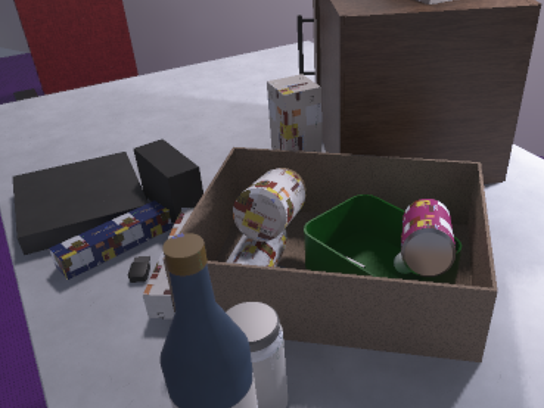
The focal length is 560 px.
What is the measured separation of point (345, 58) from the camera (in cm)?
87.2

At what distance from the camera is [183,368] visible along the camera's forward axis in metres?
0.446

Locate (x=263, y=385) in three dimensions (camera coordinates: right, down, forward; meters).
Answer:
(-0.009, 0.192, 0.582)

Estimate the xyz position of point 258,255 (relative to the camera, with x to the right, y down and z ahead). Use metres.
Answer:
(-0.018, 0.070, 0.757)

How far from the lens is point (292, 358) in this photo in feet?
2.298

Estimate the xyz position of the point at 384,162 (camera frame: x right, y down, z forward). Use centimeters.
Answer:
(17.9, -6.6, 88.2)

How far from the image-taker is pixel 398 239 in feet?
2.810

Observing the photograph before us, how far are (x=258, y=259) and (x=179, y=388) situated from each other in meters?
0.311

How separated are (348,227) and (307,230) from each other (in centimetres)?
10.0

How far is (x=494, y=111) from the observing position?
93.6 cm

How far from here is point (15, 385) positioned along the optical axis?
185.1 cm

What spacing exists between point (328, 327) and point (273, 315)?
144 millimetres

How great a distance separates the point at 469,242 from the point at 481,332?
0.799ft

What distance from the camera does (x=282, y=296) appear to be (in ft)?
2.251

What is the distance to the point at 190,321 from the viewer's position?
436 mm

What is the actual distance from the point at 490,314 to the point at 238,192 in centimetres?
48.7

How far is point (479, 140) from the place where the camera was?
965mm
